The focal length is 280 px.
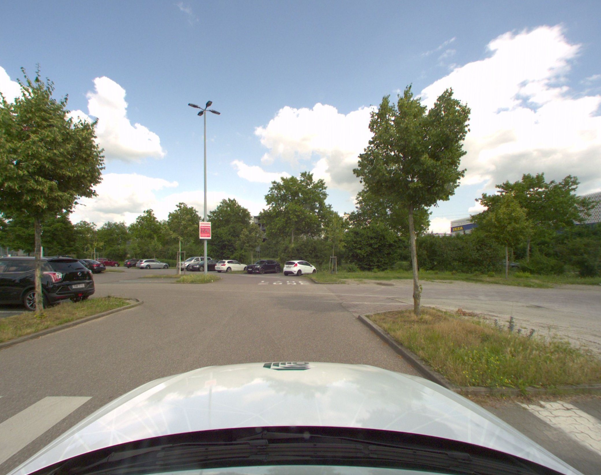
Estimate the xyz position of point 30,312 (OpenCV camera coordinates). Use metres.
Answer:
(-6.92, 1.89, 6.61)

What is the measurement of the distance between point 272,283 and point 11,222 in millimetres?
25459

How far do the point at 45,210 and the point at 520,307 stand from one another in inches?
518

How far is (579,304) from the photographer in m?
10.1

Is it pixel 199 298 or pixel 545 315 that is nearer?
pixel 545 315

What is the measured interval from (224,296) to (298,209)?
3235 cm

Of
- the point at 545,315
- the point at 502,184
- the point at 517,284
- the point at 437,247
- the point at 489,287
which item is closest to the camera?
the point at 545,315

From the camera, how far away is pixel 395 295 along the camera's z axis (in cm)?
1097

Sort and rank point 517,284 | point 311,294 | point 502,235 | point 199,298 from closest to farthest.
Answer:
1. point 199,298
2. point 311,294
3. point 517,284
4. point 502,235

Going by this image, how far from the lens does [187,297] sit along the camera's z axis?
33.7ft

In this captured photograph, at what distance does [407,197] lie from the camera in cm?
624

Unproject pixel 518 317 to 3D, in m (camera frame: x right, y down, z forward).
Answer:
(5.36, 1.97, 7.15)

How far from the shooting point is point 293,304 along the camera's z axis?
345 inches

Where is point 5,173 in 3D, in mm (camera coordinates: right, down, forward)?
(-5596, -1205, 5027)

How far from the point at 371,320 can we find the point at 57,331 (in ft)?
21.8

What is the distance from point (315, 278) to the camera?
18918mm

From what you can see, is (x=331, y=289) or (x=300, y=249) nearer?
(x=331, y=289)

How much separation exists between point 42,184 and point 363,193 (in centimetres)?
708

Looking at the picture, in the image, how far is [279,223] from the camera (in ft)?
145

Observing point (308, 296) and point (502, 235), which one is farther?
point (502, 235)

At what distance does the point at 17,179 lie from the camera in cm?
516

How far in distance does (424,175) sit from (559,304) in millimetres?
8161

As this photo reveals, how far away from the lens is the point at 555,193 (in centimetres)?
2889
